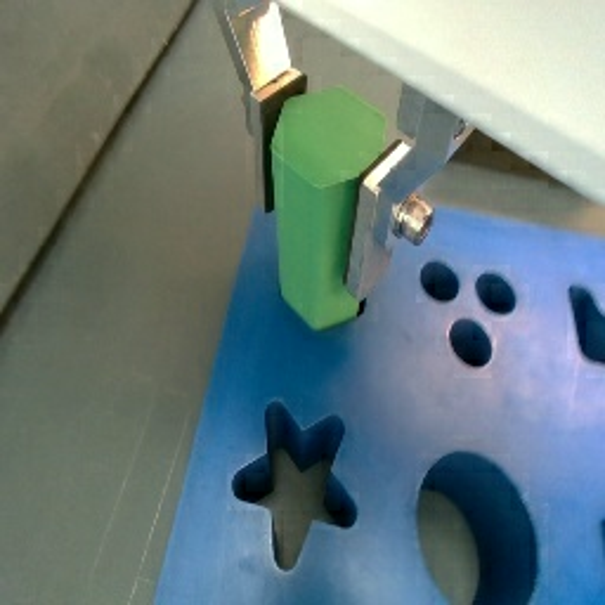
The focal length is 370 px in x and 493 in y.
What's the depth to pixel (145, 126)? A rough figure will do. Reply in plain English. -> That's 12 inches.
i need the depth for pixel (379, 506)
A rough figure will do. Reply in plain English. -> Roughly 5 inches.
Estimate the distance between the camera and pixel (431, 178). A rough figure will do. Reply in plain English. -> Looks like 11 inches.
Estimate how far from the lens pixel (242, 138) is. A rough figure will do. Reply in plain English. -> Around 11 inches.
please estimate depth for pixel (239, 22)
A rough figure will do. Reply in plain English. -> That's 5 inches.
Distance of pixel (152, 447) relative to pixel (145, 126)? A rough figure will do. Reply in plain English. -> Around 8 inches, point to point.
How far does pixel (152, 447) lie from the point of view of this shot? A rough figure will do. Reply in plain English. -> 8 inches or so.
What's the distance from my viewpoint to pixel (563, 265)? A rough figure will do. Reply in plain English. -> I'd estimate 7 inches.
